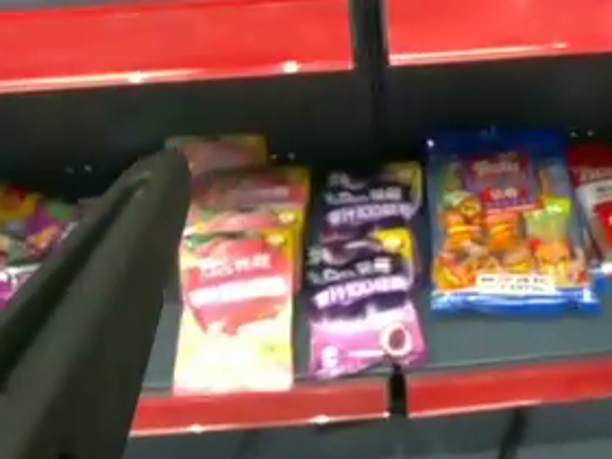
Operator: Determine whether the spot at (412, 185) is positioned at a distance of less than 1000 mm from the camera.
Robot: yes
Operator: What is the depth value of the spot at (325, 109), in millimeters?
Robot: 799 mm
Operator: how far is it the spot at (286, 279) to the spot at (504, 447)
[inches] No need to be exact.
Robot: 19 in
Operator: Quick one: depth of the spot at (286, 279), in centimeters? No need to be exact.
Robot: 71 cm
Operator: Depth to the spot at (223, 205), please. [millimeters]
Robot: 806 mm
